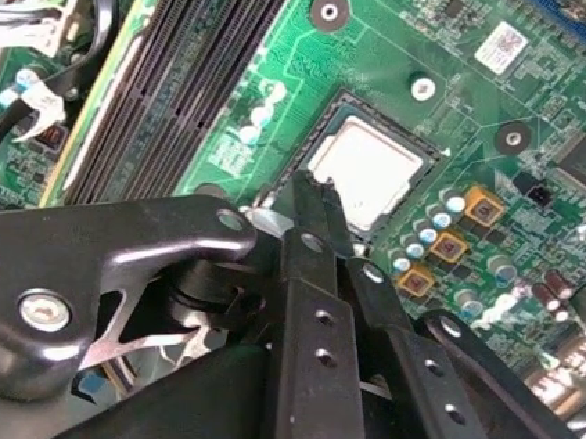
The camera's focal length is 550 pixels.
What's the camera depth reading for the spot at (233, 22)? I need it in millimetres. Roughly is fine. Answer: About 165 millimeters
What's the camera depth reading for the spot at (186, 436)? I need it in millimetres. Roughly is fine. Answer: About 65 millimeters
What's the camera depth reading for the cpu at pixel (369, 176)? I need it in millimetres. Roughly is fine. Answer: About 188 millimeters
